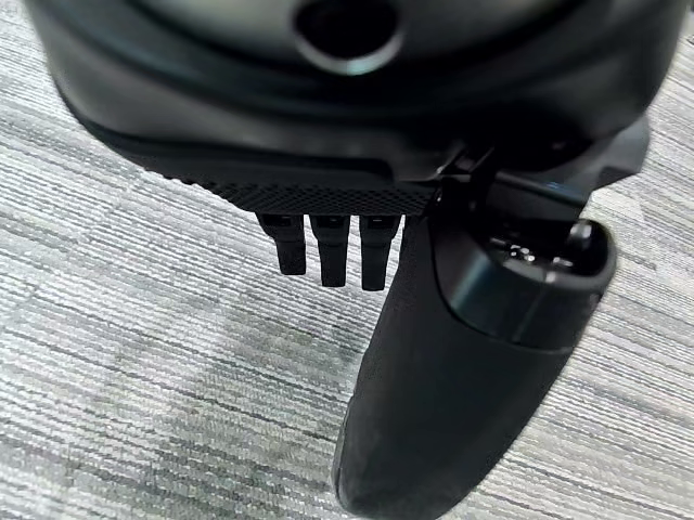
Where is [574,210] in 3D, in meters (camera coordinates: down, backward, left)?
(-0.012, -0.062, -0.040)

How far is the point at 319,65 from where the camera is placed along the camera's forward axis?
46 mm

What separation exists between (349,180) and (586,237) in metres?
0.05

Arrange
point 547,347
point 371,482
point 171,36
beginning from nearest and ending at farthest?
point 171,36
point 547,347
point 371,482

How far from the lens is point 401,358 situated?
7.8 cm

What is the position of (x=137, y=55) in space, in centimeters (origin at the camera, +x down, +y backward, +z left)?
(-2.9, -4.4, 3.0)

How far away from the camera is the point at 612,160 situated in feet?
0.20

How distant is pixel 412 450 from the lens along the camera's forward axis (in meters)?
0.09

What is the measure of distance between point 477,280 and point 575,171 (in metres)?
0.03

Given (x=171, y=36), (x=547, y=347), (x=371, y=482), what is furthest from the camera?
(x=371, y=482)

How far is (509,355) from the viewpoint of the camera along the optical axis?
0.213ft

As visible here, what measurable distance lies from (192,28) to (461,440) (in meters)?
0.09

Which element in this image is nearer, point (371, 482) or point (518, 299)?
point (518, 299)

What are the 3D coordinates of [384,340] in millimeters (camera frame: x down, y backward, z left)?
(17, -83, -6)

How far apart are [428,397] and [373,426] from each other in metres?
0.02

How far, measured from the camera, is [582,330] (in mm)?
65

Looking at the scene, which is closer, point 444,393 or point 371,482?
point 444,393

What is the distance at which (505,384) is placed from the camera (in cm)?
6.8

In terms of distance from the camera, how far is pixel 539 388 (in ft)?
0.23

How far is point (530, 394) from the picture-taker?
0.07 m

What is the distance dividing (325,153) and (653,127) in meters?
0.62

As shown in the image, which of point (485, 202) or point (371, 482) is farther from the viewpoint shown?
point (371, 482)
